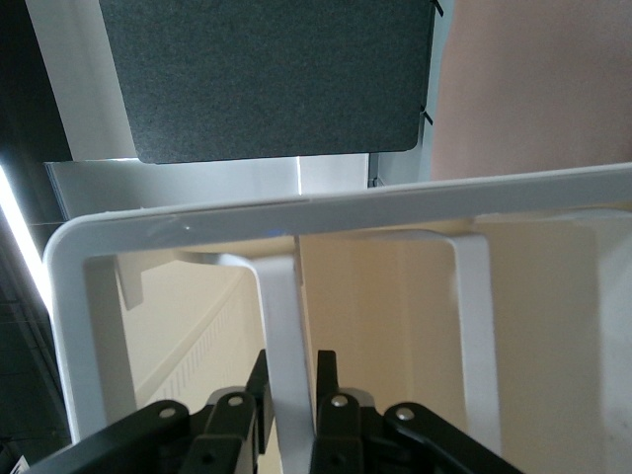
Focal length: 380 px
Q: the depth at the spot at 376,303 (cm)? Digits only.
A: 21.8
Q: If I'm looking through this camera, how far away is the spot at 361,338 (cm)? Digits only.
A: 22.4
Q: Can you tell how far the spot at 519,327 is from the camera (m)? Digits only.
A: 0.188
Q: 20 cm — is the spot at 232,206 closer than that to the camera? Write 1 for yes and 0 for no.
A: 1
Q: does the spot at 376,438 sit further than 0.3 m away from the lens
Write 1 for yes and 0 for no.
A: 0
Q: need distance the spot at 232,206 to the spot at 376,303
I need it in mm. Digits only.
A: 125
